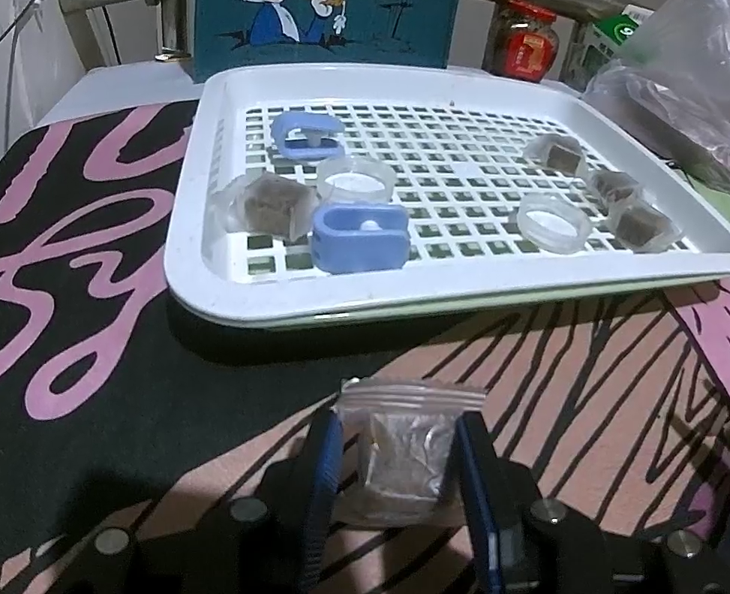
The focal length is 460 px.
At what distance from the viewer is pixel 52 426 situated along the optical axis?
13.5 centimetres

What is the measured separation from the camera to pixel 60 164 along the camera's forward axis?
0.26 meters

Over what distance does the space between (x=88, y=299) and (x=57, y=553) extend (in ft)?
0.36

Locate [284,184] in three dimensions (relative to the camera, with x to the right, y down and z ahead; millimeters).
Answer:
(-37, -51, 203)

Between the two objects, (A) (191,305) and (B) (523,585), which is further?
(A) (191,305)

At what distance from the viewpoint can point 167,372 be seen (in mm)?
159

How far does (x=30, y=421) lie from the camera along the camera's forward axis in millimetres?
134

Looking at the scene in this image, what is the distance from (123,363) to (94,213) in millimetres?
112

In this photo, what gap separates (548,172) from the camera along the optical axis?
28.7 centimetres

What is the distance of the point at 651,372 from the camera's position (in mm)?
181

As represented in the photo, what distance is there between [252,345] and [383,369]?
0.05 metres

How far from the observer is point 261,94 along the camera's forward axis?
31.6cm

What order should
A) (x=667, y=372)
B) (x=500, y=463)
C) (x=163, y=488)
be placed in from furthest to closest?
1. (x=667, y=372)
2. (x=163, y=488)
3. (x=500, y=463)

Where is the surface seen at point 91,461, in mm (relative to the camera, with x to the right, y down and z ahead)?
(-93, 54, 129)

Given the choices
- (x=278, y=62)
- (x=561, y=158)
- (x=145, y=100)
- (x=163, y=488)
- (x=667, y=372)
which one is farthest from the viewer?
(x=278, y=62)

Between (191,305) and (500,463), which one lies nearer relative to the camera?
(500,463)

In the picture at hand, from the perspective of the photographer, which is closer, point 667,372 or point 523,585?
point 523,585

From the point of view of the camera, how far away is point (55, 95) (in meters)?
0.38

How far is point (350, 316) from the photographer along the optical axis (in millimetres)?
145

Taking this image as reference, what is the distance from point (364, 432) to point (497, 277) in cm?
7.7

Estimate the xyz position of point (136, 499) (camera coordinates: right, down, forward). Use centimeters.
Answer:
(-7.3, 6.3, 12.3)

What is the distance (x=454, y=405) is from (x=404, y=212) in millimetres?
99

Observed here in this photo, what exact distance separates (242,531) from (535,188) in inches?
10.05
